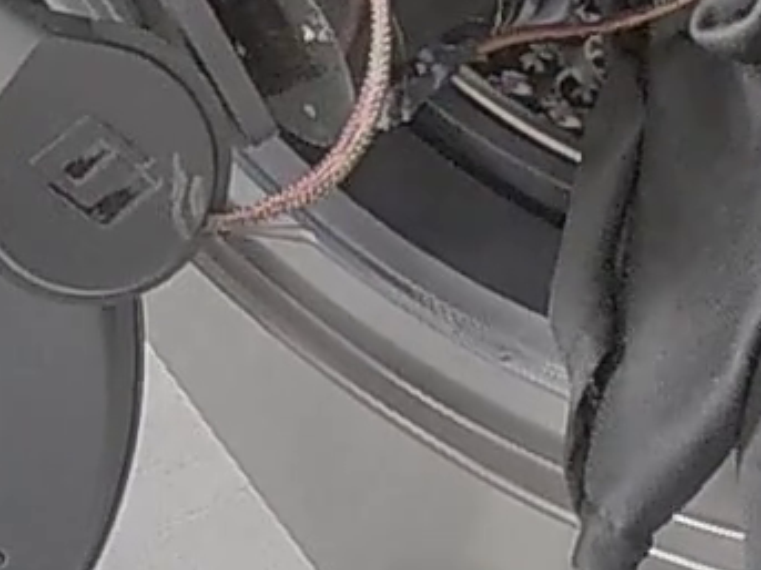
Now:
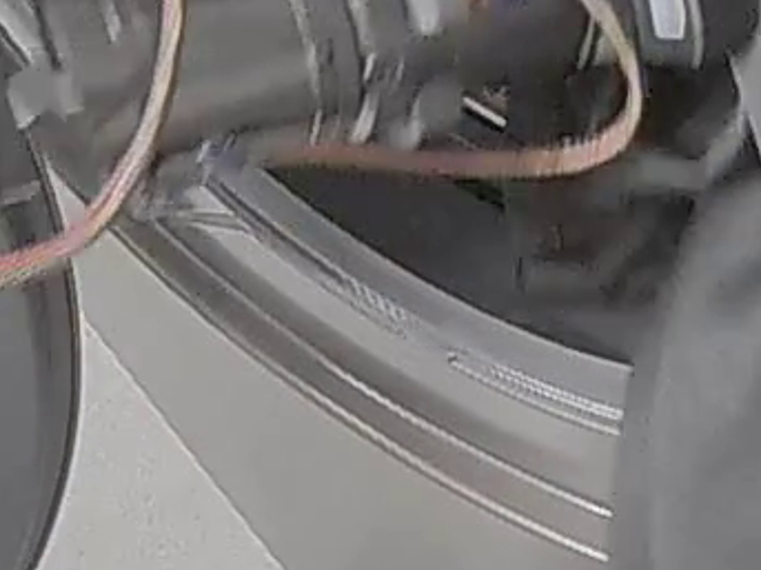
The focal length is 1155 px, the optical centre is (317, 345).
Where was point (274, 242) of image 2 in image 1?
[332, 251]
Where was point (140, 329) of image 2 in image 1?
[197, 341]
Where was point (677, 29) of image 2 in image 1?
moved
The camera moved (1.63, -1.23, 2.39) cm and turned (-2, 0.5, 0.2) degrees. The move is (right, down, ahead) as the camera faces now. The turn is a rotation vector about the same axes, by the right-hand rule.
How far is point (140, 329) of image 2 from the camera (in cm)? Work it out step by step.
Same point in image 1: (197, 341)
Lens distortion: small
Without the rotation = (197, 341) rotated by (2, -0.5, -0.2) degrees = (187, 301)
Parallax in x = 187 - 140 = 47 px
Pixels from centre = 187 - 317 = -130 px
Depth = (focal length * move right - pixels from centre * move ahead) / parallax = (1155 * 1.63 - (-130) * 2.39) / 47 = (1882.65 - (-310.7)) / 47 = 2193.35 / 47 = 46.7 cm
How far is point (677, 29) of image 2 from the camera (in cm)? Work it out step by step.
Same point in image 1: it moved, so can't triangulate
Estimated depth ≈ 23.4 cm
